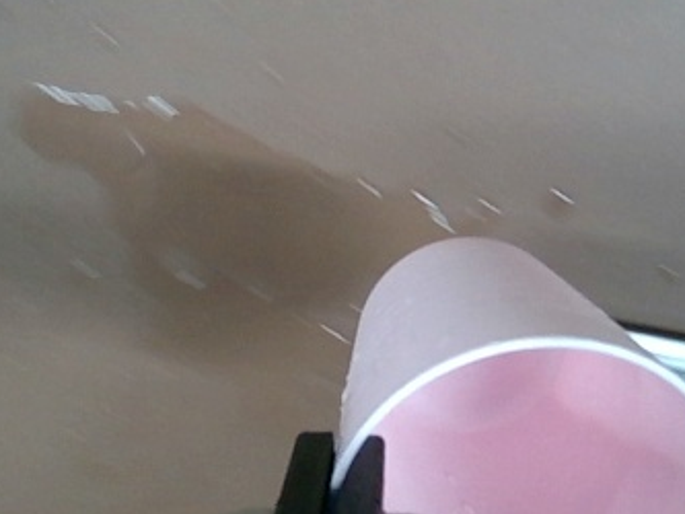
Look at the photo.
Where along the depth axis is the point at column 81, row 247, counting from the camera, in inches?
Depth: 12 in.
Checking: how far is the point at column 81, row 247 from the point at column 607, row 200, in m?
The distance is about 0.20 m.
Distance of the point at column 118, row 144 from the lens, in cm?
Estimated at 30 cm.
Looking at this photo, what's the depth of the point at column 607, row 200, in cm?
Looks like 30 cm.
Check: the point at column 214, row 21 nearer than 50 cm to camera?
yes
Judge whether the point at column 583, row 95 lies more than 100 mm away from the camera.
yes
